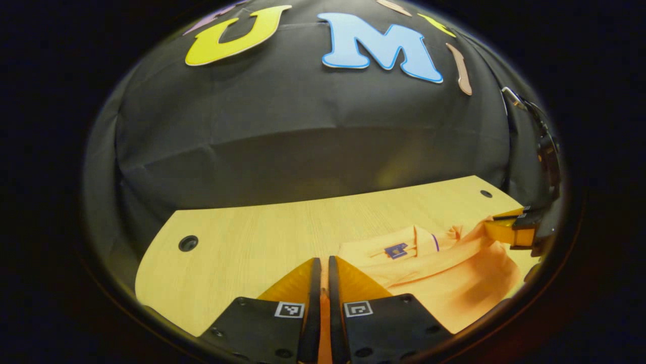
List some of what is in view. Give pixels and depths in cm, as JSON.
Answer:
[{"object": "wooden table", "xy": [262, 237], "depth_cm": 27.8}, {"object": "collar", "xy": [404, 242], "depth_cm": 23.3}, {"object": "black cloth wall", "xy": [303, 131], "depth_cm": 33.1}]

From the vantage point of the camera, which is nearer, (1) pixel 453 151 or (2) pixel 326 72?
(2) pixel 326 72

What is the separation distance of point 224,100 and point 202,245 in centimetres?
36.2

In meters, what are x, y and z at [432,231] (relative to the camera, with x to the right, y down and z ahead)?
(0.214, 0.101, 0.253)

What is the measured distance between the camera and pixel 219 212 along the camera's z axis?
0.35 metres

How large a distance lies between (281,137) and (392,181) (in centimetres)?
31.4

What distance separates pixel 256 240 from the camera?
0.27 metres

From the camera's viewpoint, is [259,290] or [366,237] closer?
[259,290]

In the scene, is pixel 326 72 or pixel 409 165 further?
pixel 409 165

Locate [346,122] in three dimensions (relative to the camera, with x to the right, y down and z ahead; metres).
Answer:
(0.052, -0.161, 0.333)

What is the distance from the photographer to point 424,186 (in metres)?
0.42

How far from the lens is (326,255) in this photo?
0.784 feet

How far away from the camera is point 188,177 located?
0.33 metres

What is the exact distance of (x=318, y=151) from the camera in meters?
0.36

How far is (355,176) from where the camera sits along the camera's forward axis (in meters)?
0.40

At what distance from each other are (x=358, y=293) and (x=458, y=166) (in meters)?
0.60

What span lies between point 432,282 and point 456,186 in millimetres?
404

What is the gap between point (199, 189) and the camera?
355 mm
